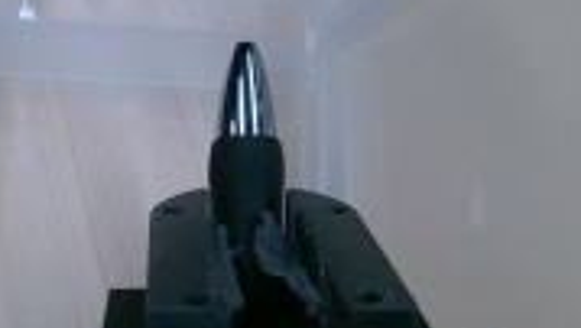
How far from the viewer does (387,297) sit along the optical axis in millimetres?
80

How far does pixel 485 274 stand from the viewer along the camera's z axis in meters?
0.149

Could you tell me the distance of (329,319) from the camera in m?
0.081

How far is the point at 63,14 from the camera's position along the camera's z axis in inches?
6.39

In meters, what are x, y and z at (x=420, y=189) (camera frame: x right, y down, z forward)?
(0.027, 0.006, 0.156)

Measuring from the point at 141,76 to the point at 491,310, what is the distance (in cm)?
8.9

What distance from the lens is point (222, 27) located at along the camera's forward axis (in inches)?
6.60

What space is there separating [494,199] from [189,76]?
0.234 feet

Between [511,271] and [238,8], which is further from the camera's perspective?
[238,8]

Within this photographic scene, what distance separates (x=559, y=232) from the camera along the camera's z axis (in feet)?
0.502

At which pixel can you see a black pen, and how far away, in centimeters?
(248, 151), 11.5 centimeters

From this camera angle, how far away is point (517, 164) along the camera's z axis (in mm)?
160

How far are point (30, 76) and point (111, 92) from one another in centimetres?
1.9

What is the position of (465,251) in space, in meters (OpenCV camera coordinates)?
(0.035, 0.018, 0.151)

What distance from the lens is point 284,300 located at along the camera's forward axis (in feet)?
0.307

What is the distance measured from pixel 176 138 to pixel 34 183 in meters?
0.032
